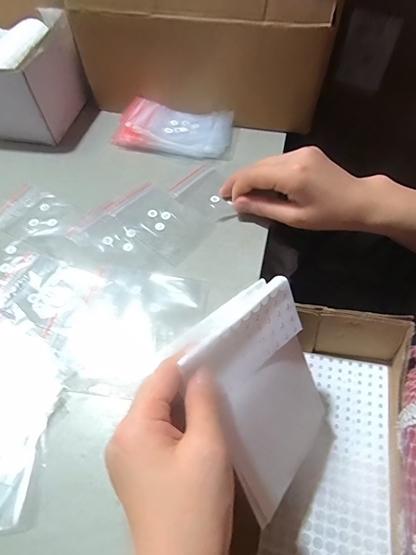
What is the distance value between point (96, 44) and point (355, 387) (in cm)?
53.0

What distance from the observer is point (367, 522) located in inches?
14.00

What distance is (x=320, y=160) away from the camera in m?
0.324

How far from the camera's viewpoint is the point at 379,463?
384mm

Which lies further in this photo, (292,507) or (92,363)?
(292,507)

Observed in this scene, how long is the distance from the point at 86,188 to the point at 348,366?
1.315 feet

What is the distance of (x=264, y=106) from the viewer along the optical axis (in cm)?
44.1

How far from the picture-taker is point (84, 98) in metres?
0.478

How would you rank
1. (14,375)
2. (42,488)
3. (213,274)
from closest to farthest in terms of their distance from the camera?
(42,488) < (14,375) < (213,274)

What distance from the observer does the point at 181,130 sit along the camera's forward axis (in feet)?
1.460

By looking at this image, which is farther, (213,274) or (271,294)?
(213,274)

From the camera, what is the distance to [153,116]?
446 mm

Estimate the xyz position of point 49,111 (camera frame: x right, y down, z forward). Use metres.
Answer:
(-0.200, -0.210, 0.437)

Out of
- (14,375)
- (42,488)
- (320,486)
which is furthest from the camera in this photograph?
(320,486)

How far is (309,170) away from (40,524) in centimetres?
34.5

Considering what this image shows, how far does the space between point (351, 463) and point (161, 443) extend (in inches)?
11.67

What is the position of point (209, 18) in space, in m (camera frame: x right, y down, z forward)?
(0.002, -0.281, 0.375)

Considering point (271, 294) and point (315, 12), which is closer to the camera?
point (271, 294)

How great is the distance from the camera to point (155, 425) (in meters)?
0.198

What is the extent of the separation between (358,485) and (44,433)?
1.076 ft

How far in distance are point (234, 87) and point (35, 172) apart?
269mm

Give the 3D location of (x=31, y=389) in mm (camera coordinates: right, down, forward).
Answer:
(-145, 92, 283)

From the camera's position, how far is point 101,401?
0.914 feet
